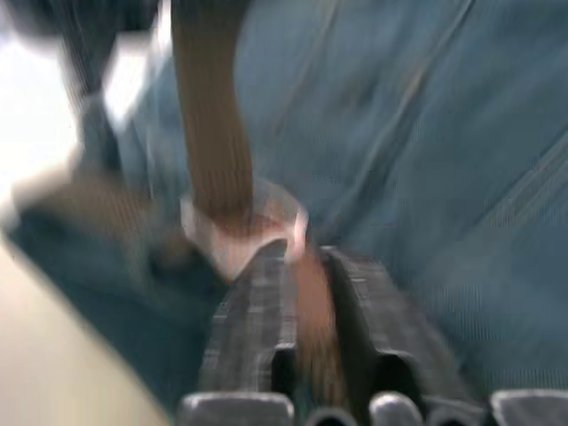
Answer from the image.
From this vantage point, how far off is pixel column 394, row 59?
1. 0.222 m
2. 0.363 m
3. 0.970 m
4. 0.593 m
1
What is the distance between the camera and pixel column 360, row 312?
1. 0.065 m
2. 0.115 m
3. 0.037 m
1
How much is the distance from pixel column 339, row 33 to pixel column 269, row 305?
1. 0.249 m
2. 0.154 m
1
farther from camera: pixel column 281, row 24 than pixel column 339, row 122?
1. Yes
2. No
1
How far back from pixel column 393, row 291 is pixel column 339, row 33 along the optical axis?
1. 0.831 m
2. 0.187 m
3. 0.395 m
2
